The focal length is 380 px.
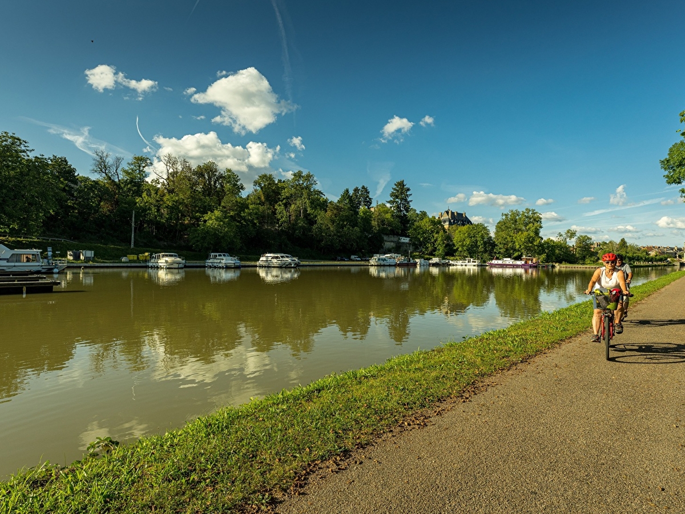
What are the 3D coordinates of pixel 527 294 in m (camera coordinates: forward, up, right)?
(27.47, -2.75, 13.60)

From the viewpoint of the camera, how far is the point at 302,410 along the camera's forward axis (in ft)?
17.9

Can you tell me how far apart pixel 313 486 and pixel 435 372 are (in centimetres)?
413

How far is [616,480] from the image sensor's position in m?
3.66

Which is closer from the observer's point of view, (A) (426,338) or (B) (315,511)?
(B) (315,511)

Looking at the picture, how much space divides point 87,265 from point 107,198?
30443 millimetres

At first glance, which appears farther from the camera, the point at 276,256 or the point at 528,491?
the point at 276,256

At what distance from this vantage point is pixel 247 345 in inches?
446

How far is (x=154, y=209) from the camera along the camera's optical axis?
69.3m

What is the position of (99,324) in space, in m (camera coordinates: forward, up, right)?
(14.27, -2.54, -9.12)

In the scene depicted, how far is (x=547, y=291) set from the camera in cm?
2995

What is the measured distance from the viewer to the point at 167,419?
20.8 feet

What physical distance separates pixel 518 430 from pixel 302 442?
2686mm

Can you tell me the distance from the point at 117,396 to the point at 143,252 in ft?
199

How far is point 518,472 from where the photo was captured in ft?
12.5

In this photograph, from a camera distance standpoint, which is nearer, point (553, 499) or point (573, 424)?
point (553, 499)

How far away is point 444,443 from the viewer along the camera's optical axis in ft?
14.5

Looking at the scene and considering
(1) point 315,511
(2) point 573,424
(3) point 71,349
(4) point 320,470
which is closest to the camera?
(1) point 315,511

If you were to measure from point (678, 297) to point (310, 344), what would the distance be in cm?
2063

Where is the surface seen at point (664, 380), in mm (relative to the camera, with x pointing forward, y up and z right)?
(6629, -2211, 5765)

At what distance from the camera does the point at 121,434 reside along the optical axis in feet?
19.1

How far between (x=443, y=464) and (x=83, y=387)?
7.55 meters

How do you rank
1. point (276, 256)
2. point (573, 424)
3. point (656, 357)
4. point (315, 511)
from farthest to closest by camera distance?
point (276, 256)
point (656, 357)
point (573, 424)
point (315, 511)
